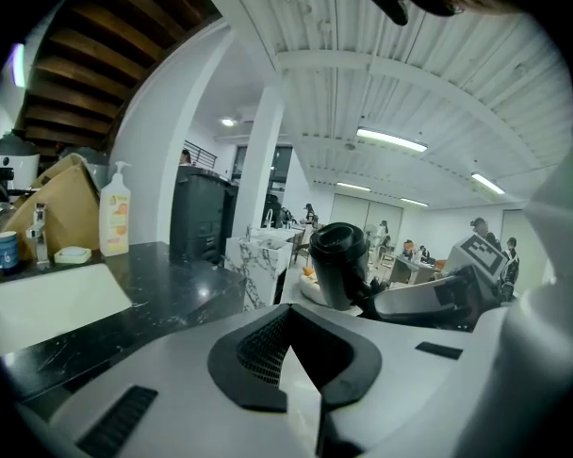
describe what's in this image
A fisheye view over a grey and black gripper shows a dark counter with a sink and a pump bottle on the left, robot hardware on the right, and people in a bright white room behind.

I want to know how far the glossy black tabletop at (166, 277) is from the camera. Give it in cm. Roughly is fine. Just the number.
31

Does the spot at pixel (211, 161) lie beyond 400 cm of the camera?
Yes

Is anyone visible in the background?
yes, several people

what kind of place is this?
It's a bright indoor room with a white ribbed ceiling, a dark counter with a sink, and people at desks in the back.

